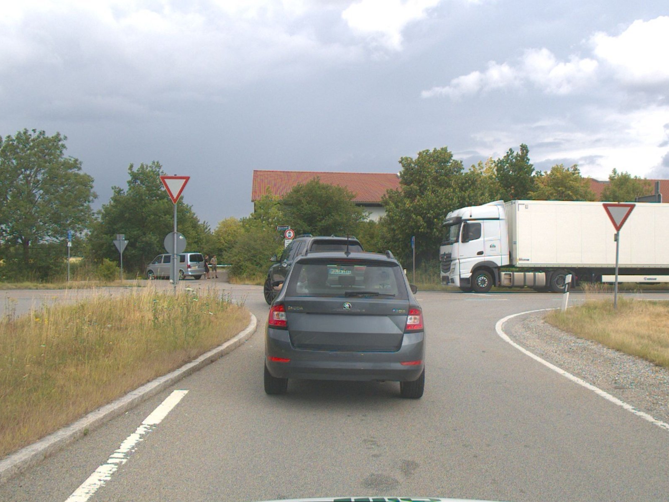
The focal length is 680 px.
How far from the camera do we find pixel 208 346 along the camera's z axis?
9.13 metres

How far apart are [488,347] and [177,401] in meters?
5.97

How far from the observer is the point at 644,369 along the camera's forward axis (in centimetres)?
923

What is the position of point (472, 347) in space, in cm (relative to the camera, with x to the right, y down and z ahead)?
(224, 149, 1089)

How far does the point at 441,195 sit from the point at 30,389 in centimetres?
3576

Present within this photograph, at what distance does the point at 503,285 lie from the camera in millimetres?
30250

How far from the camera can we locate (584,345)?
1137 cm

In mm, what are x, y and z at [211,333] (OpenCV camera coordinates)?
(-1847, 1182, 10207)

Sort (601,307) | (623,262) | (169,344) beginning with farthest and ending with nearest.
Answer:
1. (623,262)
2. (601,307)
3. (169,344)

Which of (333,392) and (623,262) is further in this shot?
(623,262)

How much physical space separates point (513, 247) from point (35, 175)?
28.9 m

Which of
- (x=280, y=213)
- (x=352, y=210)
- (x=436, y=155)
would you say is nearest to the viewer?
(x=436, y=155)

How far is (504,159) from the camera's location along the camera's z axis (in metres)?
49.8

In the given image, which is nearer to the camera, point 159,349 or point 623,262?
point 159,349

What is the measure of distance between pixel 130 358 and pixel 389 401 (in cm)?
328

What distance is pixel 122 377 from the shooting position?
696 centimetres

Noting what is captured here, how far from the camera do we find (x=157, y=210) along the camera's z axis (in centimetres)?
5434

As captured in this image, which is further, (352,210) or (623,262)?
(352,210)

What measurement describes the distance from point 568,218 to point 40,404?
28074 mm

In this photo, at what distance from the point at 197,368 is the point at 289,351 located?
90.4 inches

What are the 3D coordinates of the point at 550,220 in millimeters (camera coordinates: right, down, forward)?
(9749, -1319, 30311)

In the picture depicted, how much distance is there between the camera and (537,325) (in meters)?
14.4

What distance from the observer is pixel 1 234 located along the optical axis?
38.4m
